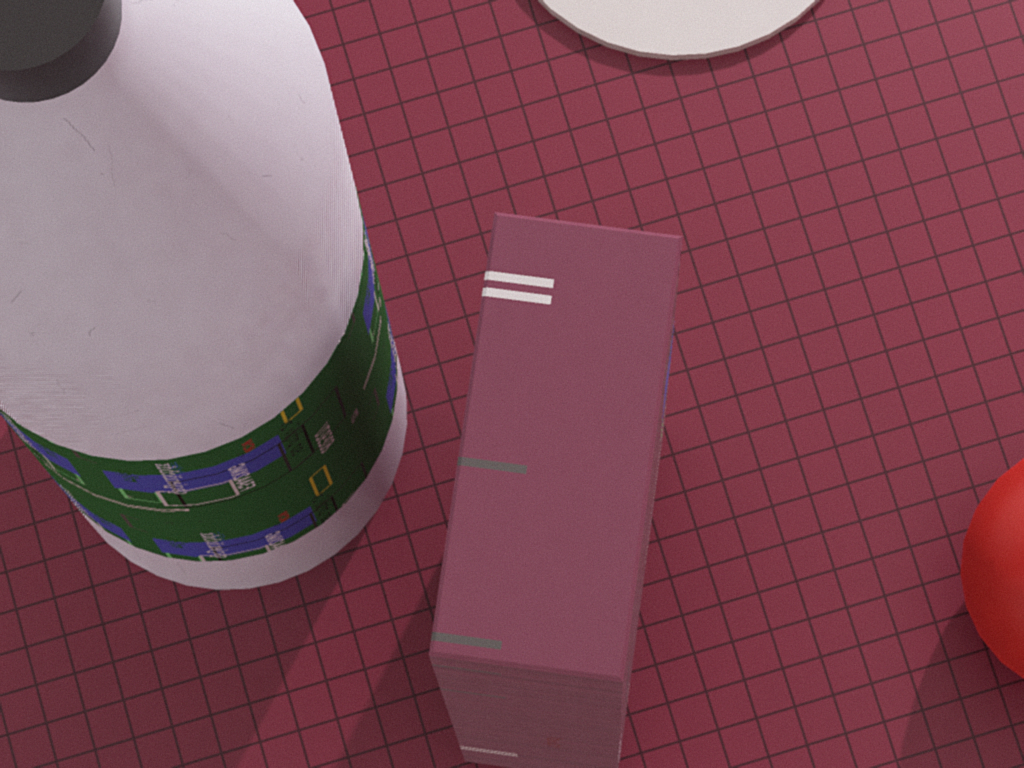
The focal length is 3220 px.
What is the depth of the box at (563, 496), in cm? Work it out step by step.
Physical size ≈ 3.8 cm
Opposite edges: (454, 482), (652, 509)
Size in pixels = √((652 - 454)² + (509 - 482)²) = 200 px
Depth = focal length · physical size / size in pixels = 3220 · 3.8 / 200 = 61.2 cm
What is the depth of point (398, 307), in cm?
81.0
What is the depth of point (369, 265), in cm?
67.0
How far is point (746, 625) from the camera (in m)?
0.789
